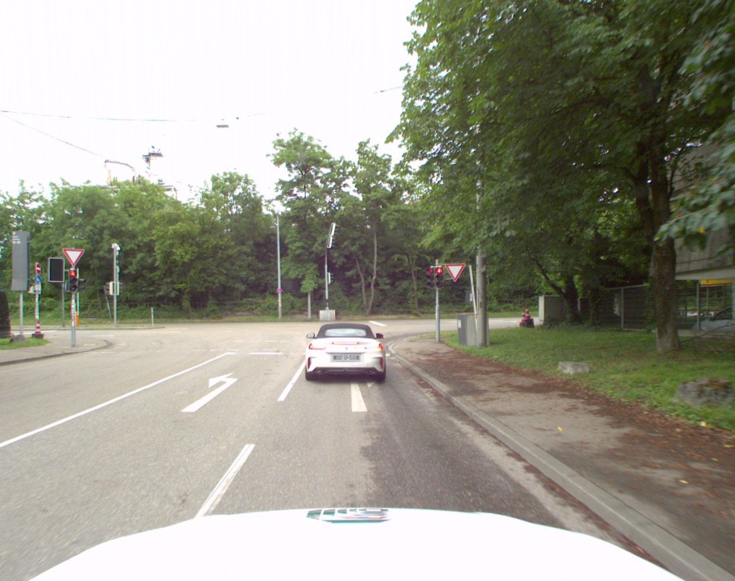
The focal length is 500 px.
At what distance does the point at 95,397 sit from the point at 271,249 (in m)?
43.3

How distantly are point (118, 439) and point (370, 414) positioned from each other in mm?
3443

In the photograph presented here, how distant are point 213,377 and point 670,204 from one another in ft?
31.5

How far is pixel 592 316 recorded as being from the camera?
2409 cm

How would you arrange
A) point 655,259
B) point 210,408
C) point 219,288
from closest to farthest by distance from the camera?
point 210,408
point 655,259
point 219,288

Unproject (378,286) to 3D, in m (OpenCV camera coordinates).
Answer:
(0.97, -0.33, 50.88)

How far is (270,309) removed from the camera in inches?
1849

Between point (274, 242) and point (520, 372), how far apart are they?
42512 mm

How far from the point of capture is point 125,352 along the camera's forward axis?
18681 mm

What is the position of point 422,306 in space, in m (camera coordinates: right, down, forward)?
(5.03, 1.59, 48.25)

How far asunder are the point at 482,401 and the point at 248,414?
3687 millimetres

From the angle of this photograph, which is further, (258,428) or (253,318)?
(253,318)

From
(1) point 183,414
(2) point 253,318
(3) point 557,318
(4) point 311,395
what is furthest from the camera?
(2) point 253,318

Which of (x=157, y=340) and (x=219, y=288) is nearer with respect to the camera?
(x=157, y=340)

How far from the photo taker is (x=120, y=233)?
147ft

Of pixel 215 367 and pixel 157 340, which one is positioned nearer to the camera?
pixel 215 367

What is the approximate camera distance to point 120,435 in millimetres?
6126

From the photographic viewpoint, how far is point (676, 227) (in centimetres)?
544

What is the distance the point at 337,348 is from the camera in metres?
11.0

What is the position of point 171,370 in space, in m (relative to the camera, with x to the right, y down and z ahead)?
(-5.20, 2.08, 12.88)

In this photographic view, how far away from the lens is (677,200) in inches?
220

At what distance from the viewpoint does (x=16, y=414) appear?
24.1ft

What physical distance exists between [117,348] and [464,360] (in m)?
14.3
